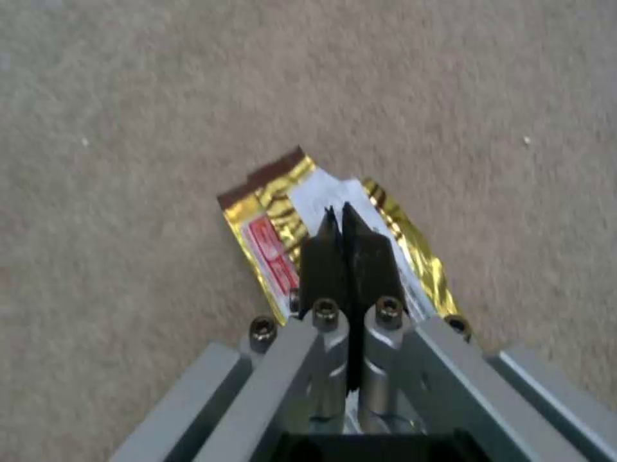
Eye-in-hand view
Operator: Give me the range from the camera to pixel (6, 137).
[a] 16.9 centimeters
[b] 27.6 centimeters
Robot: a
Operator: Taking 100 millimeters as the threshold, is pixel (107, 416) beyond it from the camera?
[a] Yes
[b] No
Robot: a
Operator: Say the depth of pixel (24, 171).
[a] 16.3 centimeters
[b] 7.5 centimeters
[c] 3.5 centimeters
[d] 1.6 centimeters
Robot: a
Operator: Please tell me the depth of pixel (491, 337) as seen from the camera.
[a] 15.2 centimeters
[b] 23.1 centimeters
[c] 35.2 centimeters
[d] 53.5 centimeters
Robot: a
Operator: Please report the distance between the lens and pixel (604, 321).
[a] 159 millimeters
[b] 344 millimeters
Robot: a
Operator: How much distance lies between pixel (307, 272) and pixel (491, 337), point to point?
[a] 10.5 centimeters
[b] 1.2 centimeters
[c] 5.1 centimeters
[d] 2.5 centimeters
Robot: a
